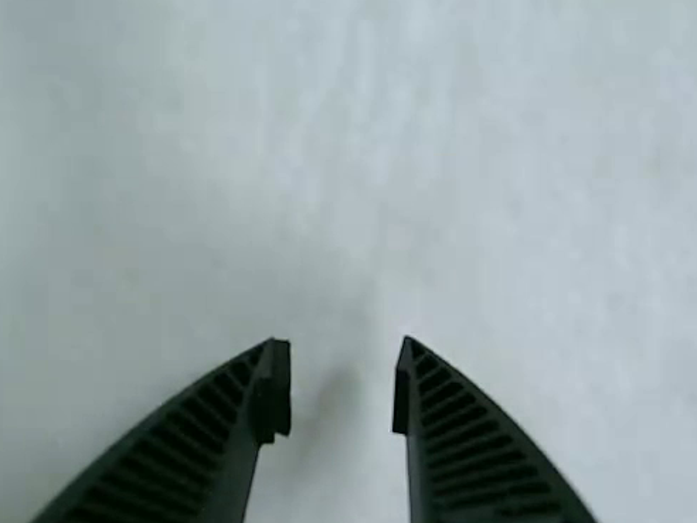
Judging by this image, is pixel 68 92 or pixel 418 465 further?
pixel 68 92

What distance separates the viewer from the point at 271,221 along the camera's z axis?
15.1 centimetres

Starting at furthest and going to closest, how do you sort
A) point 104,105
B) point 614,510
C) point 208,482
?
point 104,105 → point 614,510 → point 208,482

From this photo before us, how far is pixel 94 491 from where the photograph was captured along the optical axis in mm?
85

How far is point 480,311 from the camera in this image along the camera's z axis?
142 mm

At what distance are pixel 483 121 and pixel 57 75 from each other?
0.107 meters

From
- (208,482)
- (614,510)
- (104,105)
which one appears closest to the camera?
(208,482)

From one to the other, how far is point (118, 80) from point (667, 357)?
14.2 centimetres

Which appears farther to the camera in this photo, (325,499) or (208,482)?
(325,499)

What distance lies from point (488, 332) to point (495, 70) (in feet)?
0.193

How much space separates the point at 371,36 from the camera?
15.1 cm

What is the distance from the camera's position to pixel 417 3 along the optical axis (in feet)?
0.494

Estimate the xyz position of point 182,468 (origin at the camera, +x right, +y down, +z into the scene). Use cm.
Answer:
(-2.4, 3.0, 9.3)

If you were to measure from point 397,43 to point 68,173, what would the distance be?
0.087 metres

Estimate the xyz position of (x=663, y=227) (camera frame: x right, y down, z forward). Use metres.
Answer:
(0.066, -0.007, 0.139)

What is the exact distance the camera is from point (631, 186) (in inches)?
5.52

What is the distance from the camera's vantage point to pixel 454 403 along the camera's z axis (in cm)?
10.9

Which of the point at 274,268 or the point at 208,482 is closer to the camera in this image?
the point at 208,482

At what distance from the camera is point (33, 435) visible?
0.505 feet

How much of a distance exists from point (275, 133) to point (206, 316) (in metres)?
0.047

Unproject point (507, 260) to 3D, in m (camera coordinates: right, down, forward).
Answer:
(0.035, 0.000, 0.142)

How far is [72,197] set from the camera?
15.8cm
